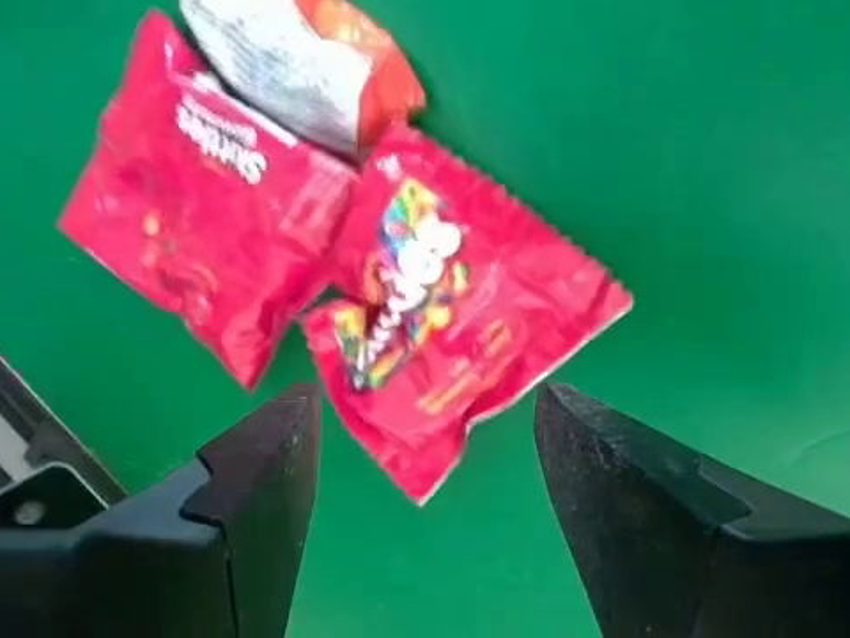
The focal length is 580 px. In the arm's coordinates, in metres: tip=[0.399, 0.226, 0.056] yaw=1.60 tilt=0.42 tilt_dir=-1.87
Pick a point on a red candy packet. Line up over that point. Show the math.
Red candy packet: pixel (484, 298)
Spot straight below the gripper: (494, 357)
Offset right in the image ≈ -0.004 m
Offset up in the image ≈ 0.015 m
Image right, in the arm's axes = (cos(yaw), sin(yaw)) = (cos(1.60), sin(1.60)) = (-0.029, 1.000)
Image up, in the arm's axes = (-sin(yaw), cos(yaw)) = (-1.000, -0.029)
Move = offset right · image right + offset up · image up = -0.004 · (-0.029, 1.000) + 0.015 · (-1.000, -0.029) = (-0.015, -0.004) m
New position = tip + move = (0.399, 0.226) + (-0.015, -0.004) = (0.384, 0.222) m
Length of the move = √((-0.015)² + (-0.004)²) = 0.016 m
Already lined up (within 0.02 m)? 0.016 < 0.02, so yes
